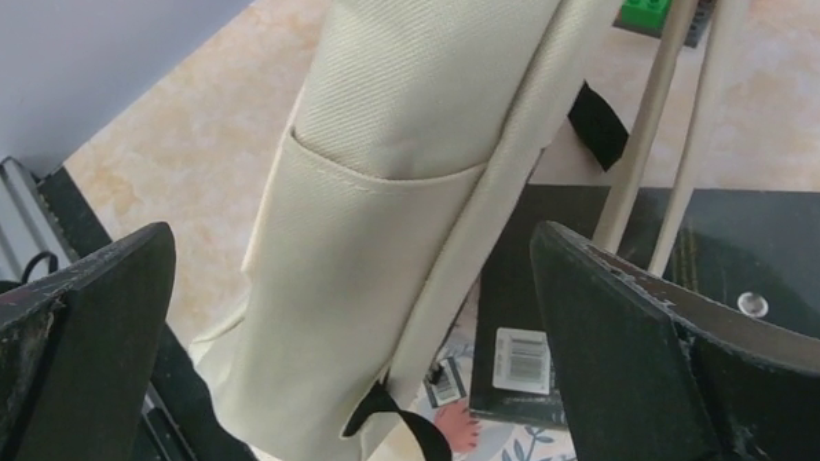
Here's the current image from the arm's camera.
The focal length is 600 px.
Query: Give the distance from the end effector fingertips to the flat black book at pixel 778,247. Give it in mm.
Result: roughly 309 millimeters
